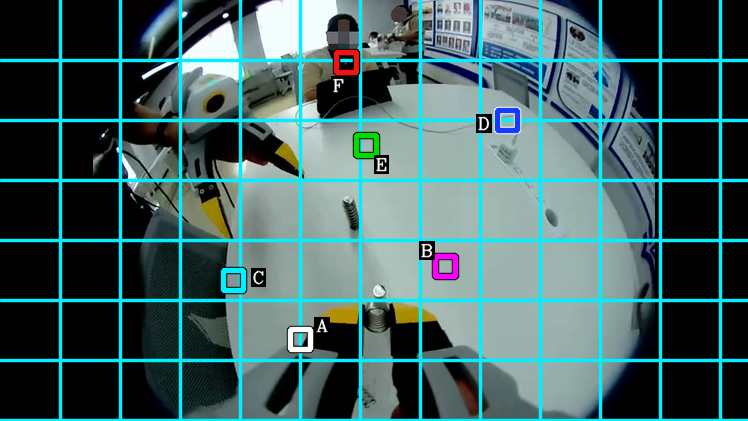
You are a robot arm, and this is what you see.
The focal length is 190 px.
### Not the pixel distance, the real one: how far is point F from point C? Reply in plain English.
distance from point F to point C is roughly 43.4 inches

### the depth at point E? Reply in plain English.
Point E is at a depth of 14.4 inches.

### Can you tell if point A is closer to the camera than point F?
yes

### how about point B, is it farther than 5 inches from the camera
yes

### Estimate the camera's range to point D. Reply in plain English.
Measured from the camera, point D is 17.6 inches away.

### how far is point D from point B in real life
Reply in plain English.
Point B and point D are 22.7 inches apart.

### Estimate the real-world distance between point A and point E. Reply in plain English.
As the crow flies, point A to point E is 14.3 inches.

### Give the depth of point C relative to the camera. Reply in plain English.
From where the picture was taken, point C is about 8.4 inches away.

